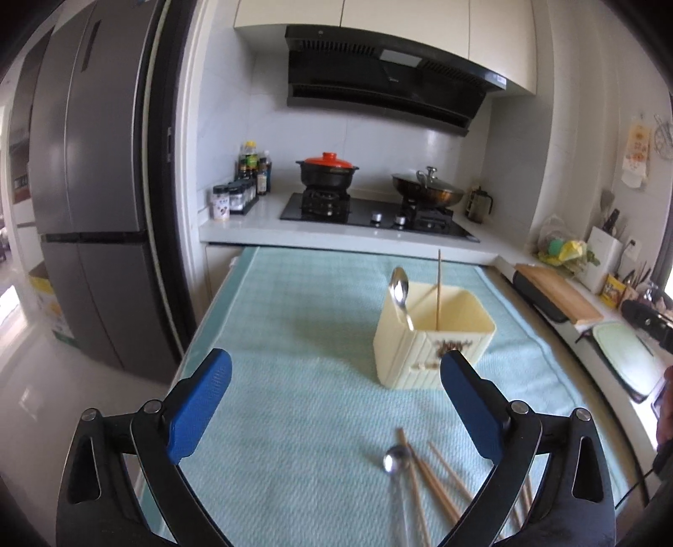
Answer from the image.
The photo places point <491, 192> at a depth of 1143 mm.
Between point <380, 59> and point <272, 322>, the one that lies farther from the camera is point <380, 59>.
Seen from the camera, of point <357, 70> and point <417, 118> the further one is point <417, 118>.
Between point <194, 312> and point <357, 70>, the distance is 1138 mm.
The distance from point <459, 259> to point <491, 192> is 646 mm.
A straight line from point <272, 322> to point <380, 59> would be 1062 mm long.
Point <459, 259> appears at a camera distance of 821 mm.
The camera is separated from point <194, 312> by 807 mm.
